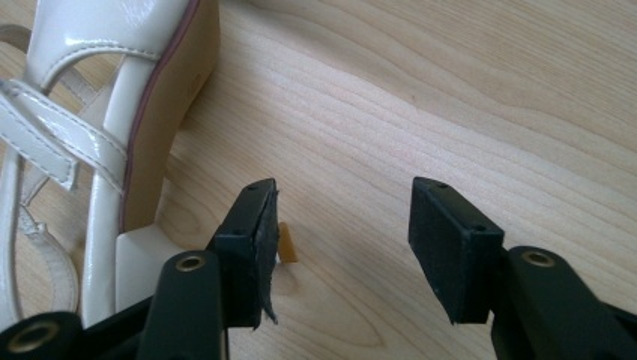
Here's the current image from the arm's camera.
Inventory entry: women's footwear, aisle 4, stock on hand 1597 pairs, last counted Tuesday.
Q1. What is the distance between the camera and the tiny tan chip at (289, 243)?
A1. Close to 125 mm.

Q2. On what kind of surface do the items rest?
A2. They rest on a light-coloured surface with a wood-grain pattern.

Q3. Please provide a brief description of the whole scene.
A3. A glossy white strappy shoe with a tan sole edge is partly visible on the left side of the view. Two black gripper jaws extend from the bottom of the image, and a small tan piece lies partly hidden behind the left jaw. The rest of the view is a pale surface with a wood-grain pattern.

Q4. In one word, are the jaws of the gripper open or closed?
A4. Open

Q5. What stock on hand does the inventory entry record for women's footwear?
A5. 1597 pairs

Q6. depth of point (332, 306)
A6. About 134 mm.

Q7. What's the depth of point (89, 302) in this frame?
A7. Roughly 90 mm from the viewpoint.

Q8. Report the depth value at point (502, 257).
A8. Roughly 70 mm.

